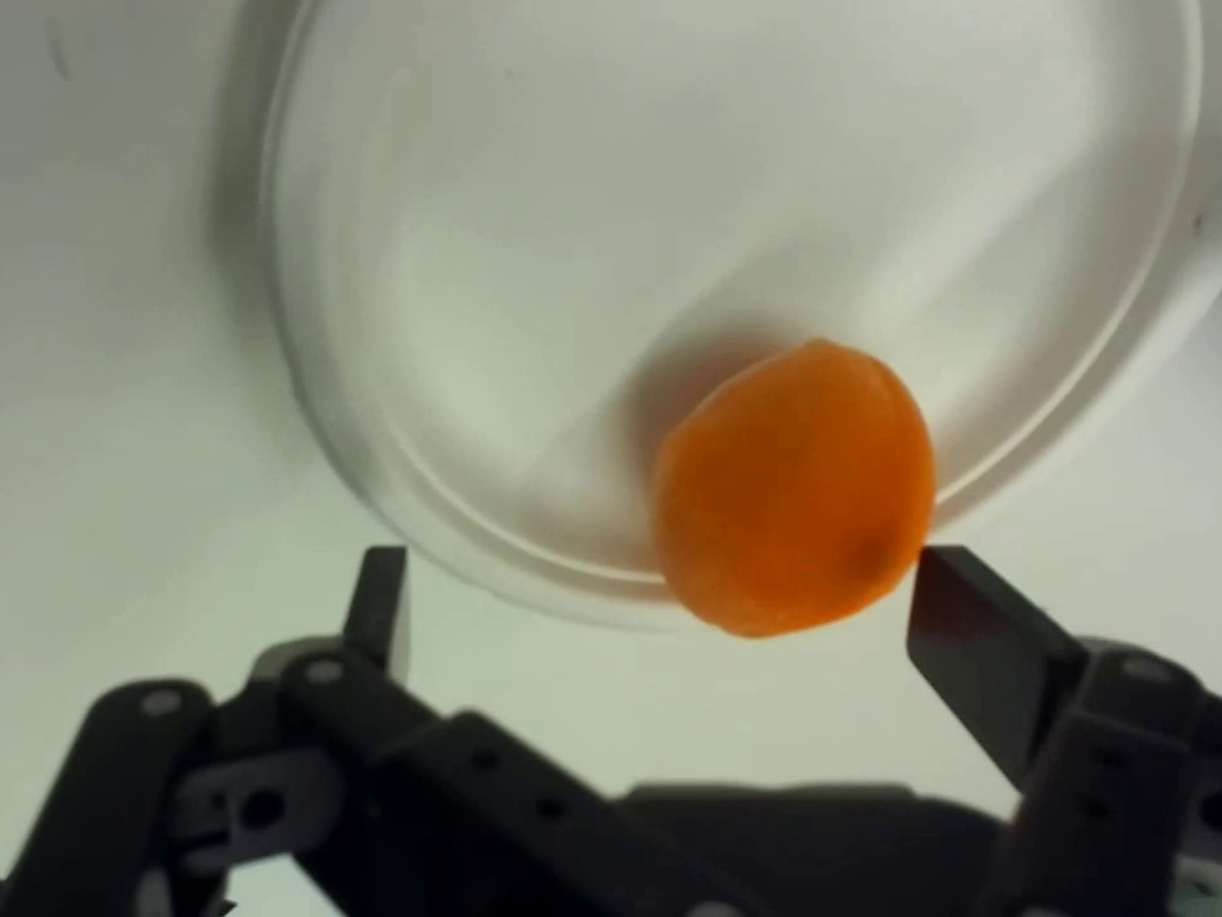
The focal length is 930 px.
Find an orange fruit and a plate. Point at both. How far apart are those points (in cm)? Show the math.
Orange fruit: at (797, 490), depth ≈ 16.6 cm
Plate: at (550, 256), depth ≈ 17.3 cm
Offset in the image plane ≈ 6.1 cm
Depth offset = 17.3 - 16.6 = 0.7 cm
Straight-line distance = sqrt(offset in the image plane^2 + depth offset^2) = sqrt(6.1^2 + 0.7^2) = 6.1 cm
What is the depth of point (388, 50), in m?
0.149
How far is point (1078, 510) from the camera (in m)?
0.226
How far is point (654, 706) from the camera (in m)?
0.250
